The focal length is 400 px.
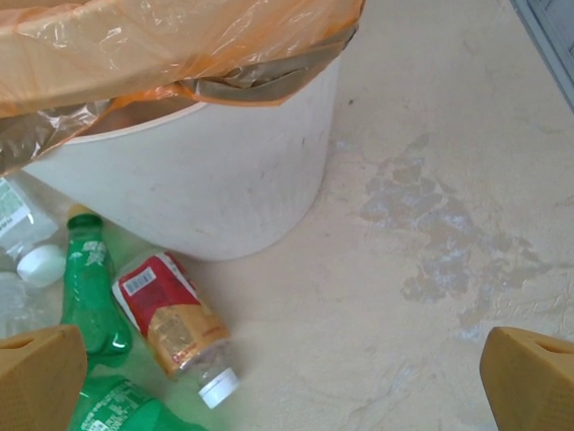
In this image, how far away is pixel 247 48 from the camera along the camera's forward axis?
129 millimetres

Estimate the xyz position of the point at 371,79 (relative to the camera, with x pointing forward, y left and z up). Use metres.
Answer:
(0.449, -0.096, 0.154)

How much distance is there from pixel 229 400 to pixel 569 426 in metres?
0.313

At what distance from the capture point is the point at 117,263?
35.5cm

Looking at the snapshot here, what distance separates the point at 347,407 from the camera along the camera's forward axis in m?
0.332

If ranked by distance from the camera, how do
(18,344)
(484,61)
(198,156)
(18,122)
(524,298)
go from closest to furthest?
(18,344), (18,122), (198,156), (524,298), (484,61)

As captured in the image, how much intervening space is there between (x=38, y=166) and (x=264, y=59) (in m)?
0.114

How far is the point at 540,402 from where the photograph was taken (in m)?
0.076

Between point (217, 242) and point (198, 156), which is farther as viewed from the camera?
point (217, 242)

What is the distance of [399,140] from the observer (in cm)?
41.8

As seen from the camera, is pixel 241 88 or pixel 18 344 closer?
pixel 18 344

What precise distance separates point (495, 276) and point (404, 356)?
0.361ft

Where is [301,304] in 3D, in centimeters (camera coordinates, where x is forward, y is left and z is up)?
(36.5, -1.3, -8.1)

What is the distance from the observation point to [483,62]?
1.462 ft

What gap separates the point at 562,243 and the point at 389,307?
0.169 metres

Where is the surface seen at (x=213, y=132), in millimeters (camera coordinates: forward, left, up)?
(175, 33, 37)

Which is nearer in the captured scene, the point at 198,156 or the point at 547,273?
the point at 198,156

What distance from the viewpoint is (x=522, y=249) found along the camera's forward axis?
36.7cm

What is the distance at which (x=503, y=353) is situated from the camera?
8.7 cm

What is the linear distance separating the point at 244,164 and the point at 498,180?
29.0 centimetres

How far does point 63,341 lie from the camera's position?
8.6cm

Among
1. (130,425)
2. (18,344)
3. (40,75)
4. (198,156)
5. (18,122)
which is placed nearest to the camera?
(18,344)

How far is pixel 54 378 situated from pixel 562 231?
0.416 m
